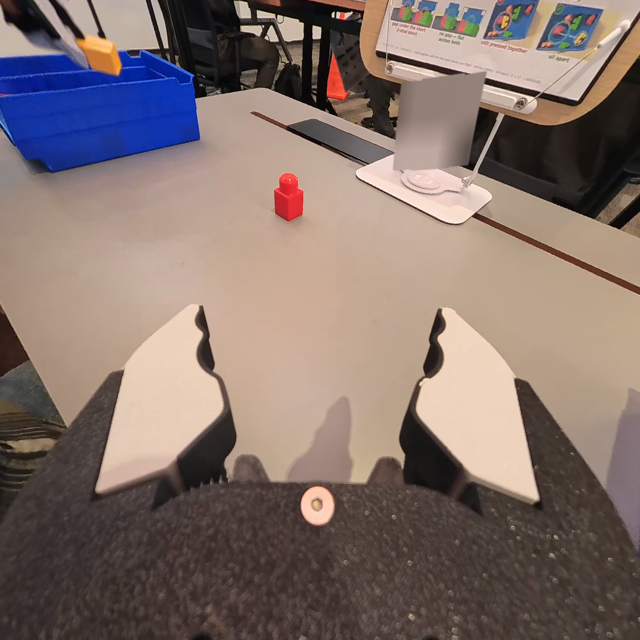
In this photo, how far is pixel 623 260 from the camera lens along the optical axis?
1.365ft

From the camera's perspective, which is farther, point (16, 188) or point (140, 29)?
point (140, 29)

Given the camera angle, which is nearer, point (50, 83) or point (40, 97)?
point (40, 97)

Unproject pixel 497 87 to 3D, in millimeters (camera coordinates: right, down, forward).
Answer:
(230, -301, 348)

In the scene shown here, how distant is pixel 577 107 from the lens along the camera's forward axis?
0.319 m

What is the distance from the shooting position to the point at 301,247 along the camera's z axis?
14.84 inches

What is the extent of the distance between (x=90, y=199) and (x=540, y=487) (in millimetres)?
568

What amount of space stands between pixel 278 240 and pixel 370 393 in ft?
0.813

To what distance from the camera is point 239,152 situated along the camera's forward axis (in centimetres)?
54.0

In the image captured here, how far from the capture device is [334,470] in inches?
8.40

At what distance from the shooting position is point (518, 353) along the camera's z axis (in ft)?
0.970

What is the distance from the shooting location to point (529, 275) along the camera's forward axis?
0.378m

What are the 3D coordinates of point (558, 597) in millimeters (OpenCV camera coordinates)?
(37, 43, 42)

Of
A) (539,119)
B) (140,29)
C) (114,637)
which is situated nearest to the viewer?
(114,637)

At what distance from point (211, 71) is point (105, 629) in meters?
2.741

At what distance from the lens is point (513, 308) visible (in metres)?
0.336

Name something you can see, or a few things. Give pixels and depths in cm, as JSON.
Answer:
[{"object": "table", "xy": [311, 277], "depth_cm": 34.3}, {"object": "red block", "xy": [288, 198], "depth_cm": 38.2}, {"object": "blue bin", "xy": [104, 114], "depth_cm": 43.1}]
